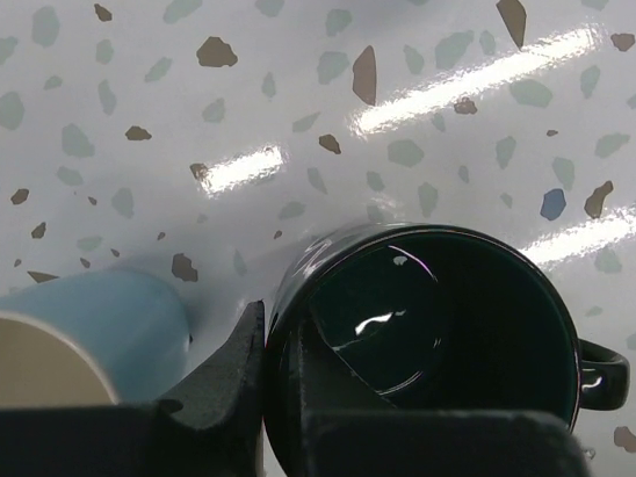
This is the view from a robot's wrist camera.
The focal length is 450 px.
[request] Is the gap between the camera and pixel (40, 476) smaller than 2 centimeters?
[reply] No
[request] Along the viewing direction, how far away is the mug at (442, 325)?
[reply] 20.2 centimeters
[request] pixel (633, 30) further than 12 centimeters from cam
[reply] Yes
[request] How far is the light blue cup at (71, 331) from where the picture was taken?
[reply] 13.6 centimeters
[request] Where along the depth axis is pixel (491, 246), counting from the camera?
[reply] 12.9 centimeters
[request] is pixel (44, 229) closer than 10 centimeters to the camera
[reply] No
